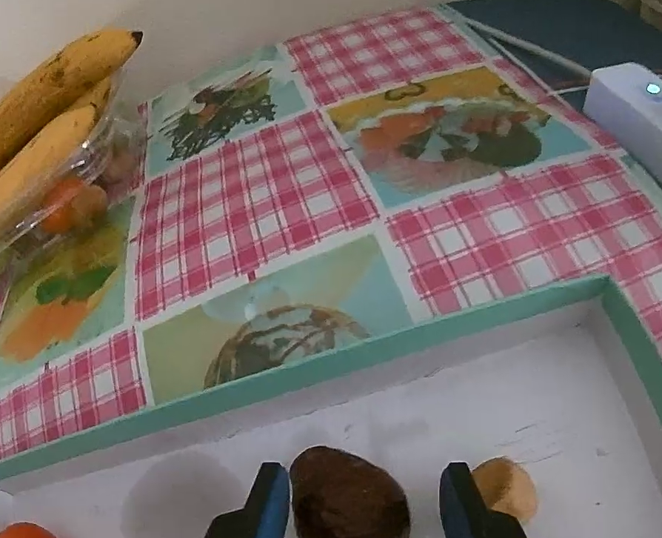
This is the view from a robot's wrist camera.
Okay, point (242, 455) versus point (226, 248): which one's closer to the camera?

point (242, 455)

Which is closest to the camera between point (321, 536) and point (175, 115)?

point (321, 536)

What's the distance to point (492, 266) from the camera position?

173 millimeters

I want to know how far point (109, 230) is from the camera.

255 millimeters

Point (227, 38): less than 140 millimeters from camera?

no

